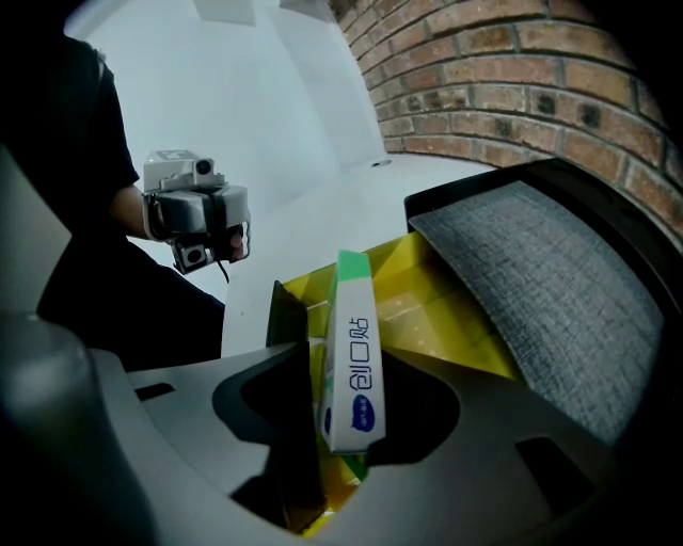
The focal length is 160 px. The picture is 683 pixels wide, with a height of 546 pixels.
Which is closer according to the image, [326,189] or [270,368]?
[270,368]

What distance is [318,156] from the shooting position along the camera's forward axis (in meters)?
0.492

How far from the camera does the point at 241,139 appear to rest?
0.398 m

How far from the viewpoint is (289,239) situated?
0.319m

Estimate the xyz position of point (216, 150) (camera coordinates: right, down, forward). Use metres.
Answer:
(-0.409, -0.395, 0.395)

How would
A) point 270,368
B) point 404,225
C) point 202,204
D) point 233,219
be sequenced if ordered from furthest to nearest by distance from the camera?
point 404,225 > point 233,219 > point 202,204 > point 270,368

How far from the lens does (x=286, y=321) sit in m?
0.127

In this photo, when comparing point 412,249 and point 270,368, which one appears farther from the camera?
point 412,249

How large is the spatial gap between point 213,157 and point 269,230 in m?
0.367

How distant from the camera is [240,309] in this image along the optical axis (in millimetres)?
229

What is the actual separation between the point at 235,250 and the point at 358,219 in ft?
0.651

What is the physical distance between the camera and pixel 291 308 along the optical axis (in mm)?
140

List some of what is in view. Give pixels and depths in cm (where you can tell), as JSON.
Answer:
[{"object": "bandage box", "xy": [354, 305], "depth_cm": 8.7}, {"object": "brick wall", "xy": [512, 75]}, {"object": "open box", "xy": [427, 283], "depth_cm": 13.5}]

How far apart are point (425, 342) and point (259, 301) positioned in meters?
0.218

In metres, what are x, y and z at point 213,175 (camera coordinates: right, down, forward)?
(-0.150, -0.113, 0.152)

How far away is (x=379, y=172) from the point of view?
408mm

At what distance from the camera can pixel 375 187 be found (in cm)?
34.3

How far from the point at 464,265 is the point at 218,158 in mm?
690
